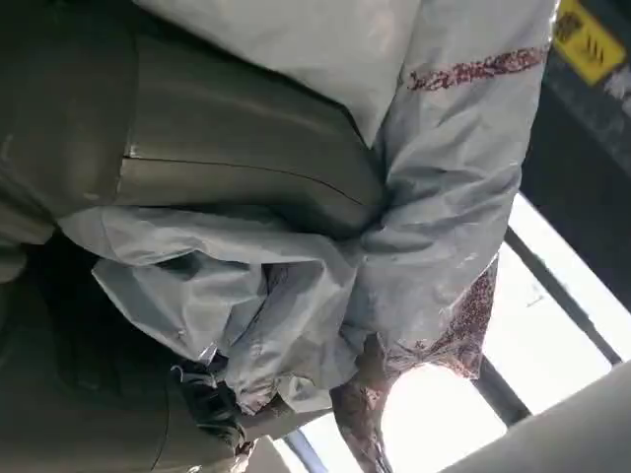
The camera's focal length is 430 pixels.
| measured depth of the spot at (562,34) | 0.245 metres |
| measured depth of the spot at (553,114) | 0.251 metres |
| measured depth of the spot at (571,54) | 0.244 metres |
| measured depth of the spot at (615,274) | 0.249 metres |
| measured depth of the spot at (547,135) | 0.254 metres |
